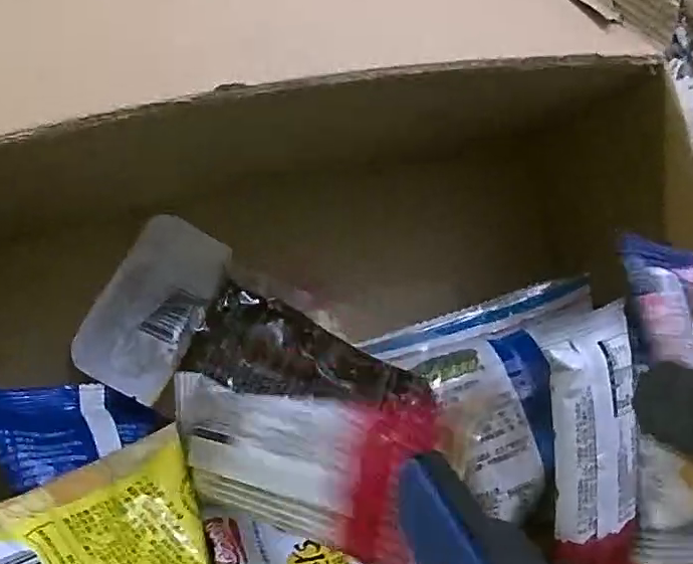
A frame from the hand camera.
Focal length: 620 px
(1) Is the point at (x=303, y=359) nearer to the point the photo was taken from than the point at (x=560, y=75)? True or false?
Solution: false
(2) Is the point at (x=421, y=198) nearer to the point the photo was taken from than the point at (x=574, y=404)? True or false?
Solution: false
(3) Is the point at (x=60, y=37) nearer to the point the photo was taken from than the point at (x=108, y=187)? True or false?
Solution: true
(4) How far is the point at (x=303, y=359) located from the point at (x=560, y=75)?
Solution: 130 millimeters
